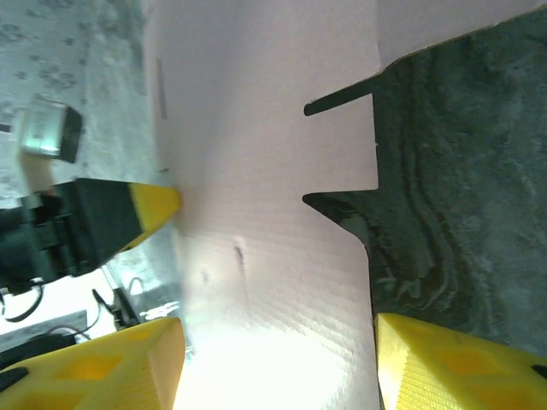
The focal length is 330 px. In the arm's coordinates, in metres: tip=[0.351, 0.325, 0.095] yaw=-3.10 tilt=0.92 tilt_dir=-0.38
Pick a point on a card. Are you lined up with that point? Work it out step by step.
Card: at (273, 171)
Where the gripper would land if it went straight down: (414, 273)
Offset right in the image ≈ -0.088 m
Offset up in the image ≈ 0.044 m
Image right, in the arm's axes = (cos(yaw), sin(yaw)) = (cos(-3.10), sin(-3.10)) = (-0.999, -0.042)
Image up, in the arm's axes = (-sin(yaw), cos(yaw)) = (0.042, -0.999)
Move = offset right × image right + offset up × image up = -0.088 × (-0.999, -0.042) + 0.044 × (0.042, -0.999) = (0.090, -0.040) m
Target = tip + move = (0.351, 0.325) + (0.090, -0.040) = (0.441, 0.285) m
Distance to move = √(0.090² + (-0.040)²) = 0.098 m
Lined up (within 0.02 m)? 0.098 ≥ 0.02, so no
